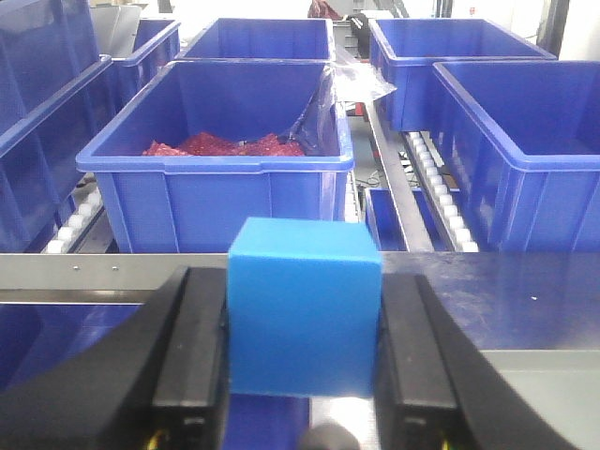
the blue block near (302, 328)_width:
3 centimetres
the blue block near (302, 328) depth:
10 centimetres
